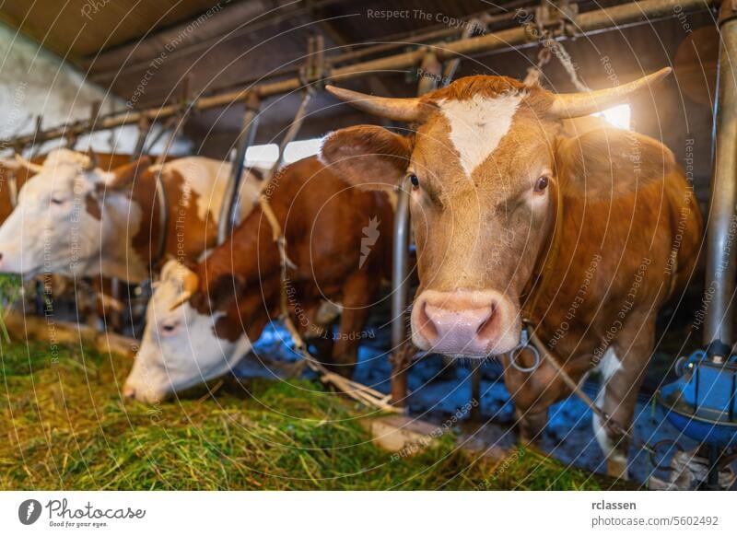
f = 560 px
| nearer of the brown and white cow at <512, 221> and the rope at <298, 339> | The brown and white cow |
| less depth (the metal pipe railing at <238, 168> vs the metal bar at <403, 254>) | The metal bar |
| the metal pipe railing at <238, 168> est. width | 0.05 meters |
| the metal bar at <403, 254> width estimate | 0.05 meters |
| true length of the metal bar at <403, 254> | 1.24 meters |
